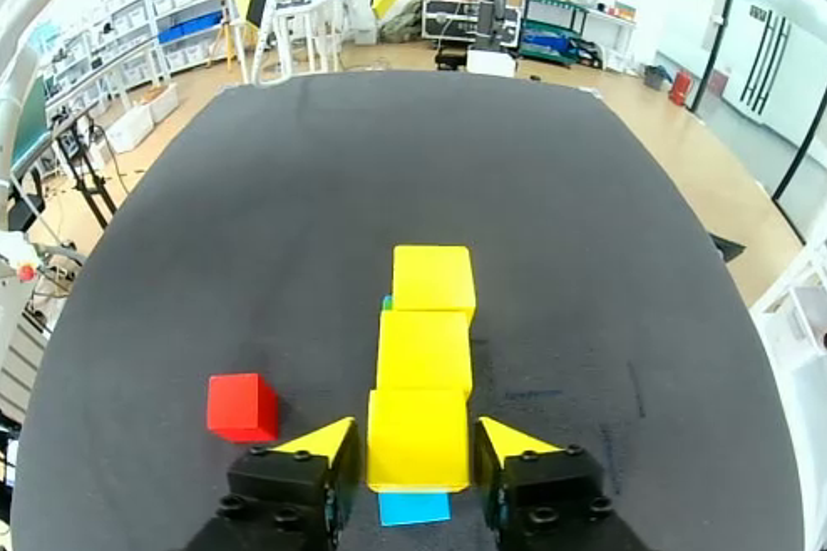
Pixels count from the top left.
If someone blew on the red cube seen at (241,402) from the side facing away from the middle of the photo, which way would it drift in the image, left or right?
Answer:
right
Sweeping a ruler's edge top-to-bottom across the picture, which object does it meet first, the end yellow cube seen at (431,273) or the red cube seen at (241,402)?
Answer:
the end yellow cube
